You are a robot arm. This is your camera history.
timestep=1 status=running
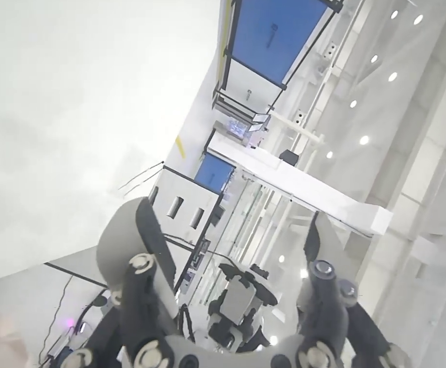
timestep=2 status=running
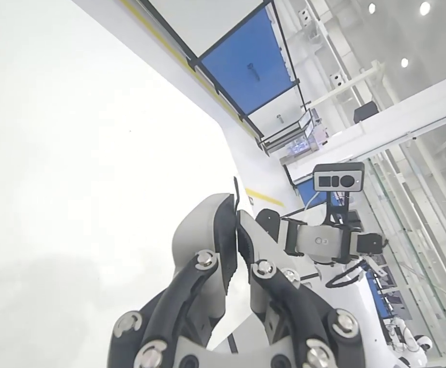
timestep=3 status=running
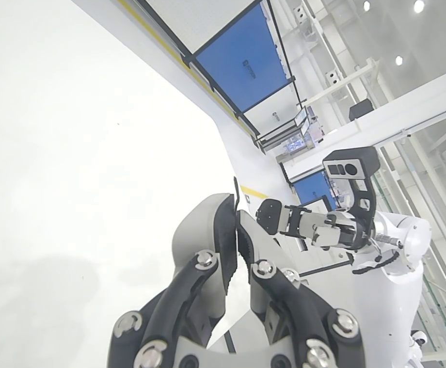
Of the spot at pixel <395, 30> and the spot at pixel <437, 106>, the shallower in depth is the spot at pixel <437, 106>.
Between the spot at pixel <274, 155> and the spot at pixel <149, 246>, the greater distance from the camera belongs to the spot at pixel <274, 155>.
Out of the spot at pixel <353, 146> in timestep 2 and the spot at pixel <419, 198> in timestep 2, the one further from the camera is the spot at pixel <419, 198> in timestep 2.
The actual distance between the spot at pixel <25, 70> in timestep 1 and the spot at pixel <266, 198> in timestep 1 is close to 4.71 m.
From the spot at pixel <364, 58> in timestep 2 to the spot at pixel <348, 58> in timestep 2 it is 0.23 m.
